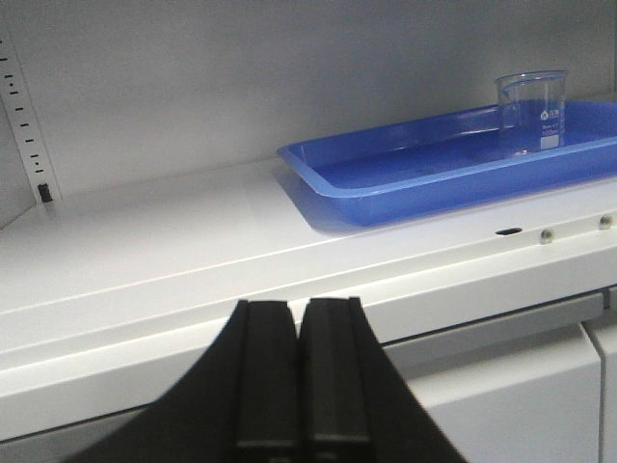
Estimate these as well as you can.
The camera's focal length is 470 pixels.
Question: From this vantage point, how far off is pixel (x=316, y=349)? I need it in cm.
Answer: Roughly 9.0 cm from the viewpoint.

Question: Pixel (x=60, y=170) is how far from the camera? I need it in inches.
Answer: Maybe 24.6 in.

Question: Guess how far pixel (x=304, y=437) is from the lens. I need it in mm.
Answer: It's 72 mm away.

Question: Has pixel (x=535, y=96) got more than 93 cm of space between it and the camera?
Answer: No.

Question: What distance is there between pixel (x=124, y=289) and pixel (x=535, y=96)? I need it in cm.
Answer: Around 35.9 cm.

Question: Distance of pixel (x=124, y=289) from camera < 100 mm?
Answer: No.

